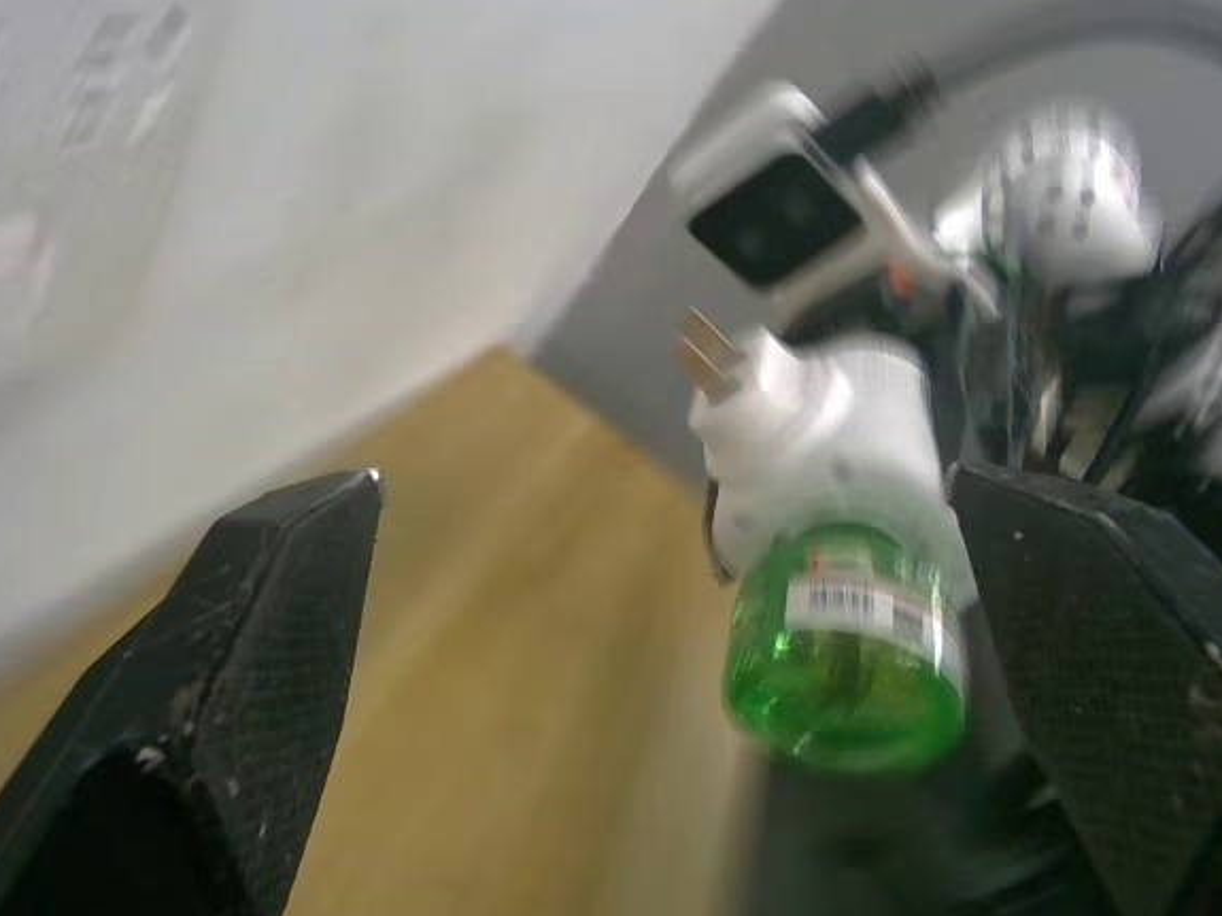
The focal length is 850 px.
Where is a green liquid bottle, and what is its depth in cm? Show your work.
Location: (846, 668)
Endpoints: (842, 772), (850, 524)
Size in the image = √((850 − 842)² + (772 − 524)²) = 248 px
Physical size ≈ 4.8 cm
Distance = focal length × physical size ÷ size in the image = 850 × 4.8 ÷ 248 = 16.5 cm
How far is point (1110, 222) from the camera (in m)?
0.296
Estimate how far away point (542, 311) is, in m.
0.730
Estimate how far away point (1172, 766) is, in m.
0.064
